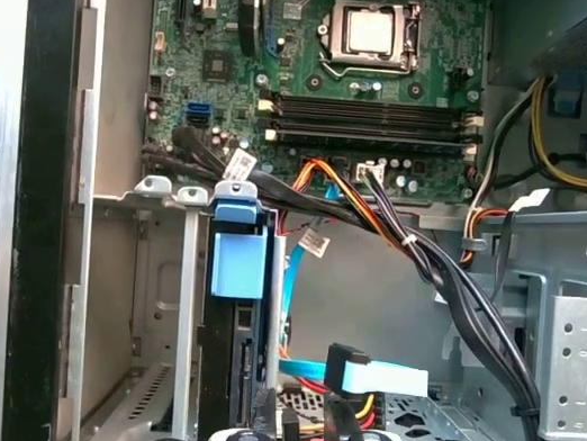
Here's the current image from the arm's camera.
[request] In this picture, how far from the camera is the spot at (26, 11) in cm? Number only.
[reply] 16.3
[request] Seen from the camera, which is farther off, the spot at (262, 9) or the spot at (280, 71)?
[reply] spot at (280, 71)
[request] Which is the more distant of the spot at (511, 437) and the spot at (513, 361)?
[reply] spot at (511, 437)
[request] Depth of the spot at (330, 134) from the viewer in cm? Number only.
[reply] 29.4
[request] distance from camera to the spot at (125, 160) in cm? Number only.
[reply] 27.3
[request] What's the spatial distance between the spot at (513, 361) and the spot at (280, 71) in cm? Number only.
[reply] 23.8
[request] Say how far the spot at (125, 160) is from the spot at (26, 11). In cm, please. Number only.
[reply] 11.7
